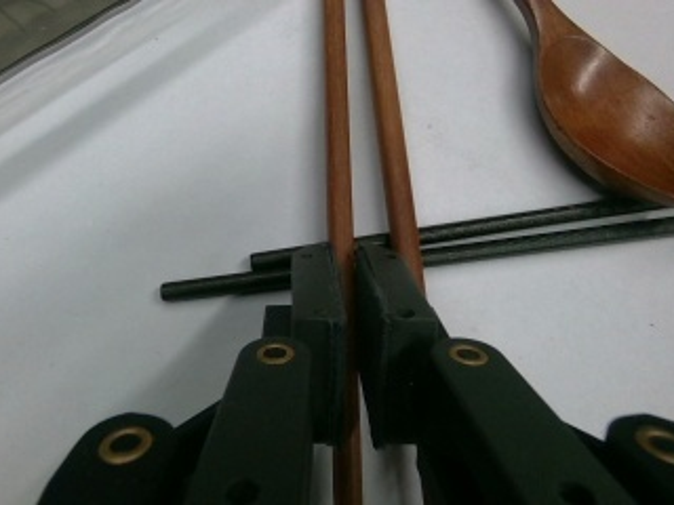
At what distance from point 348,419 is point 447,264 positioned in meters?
0.055

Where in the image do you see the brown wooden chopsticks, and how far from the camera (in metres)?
(340, 127), 0.131 metres

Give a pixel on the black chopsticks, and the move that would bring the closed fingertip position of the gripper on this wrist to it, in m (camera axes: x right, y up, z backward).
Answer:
[529, 219], offset (0.053, 0.017, -0.020)

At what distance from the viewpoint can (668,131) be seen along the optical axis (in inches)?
5.59

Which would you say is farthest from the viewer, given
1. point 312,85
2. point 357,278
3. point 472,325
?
point 312,85

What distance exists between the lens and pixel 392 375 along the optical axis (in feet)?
0.255

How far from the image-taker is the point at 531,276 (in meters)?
0.129

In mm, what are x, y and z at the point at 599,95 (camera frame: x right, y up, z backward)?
(80, 48, -145)

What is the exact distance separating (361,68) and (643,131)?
87mm

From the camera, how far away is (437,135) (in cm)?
14.2

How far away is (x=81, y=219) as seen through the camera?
11.4 centimetres

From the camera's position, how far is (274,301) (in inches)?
4.52

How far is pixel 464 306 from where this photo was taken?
0.401ft

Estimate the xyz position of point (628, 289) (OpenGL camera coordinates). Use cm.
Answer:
(8.0, -1.0, -13.2)

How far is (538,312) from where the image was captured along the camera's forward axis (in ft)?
0.411

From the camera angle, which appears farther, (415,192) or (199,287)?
(415,192)

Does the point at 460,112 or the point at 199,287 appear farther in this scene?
the point at 460,112

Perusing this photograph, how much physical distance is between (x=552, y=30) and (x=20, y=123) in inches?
6.40

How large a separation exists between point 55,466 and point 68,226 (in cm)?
5.7
